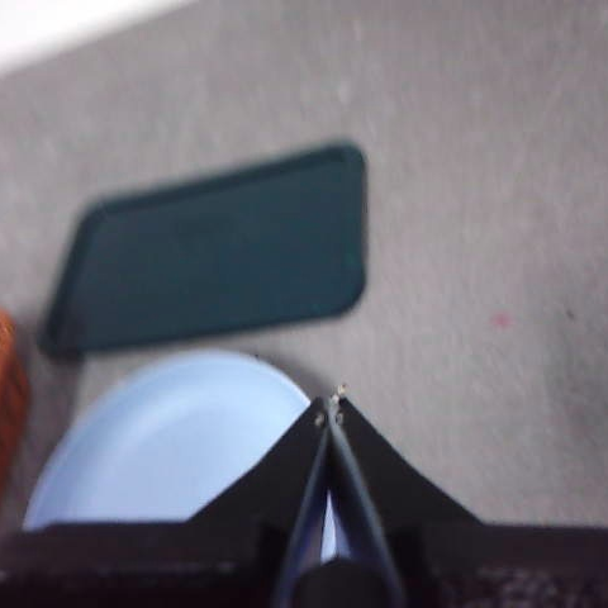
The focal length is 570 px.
How far should the end effector advance along its axis to be level with the light blue plate at 172,436?
20.8 cm

Does the light blue plate at 172,436 sit on the left-hand side of the gripper in this picture? (yes/no)
yes

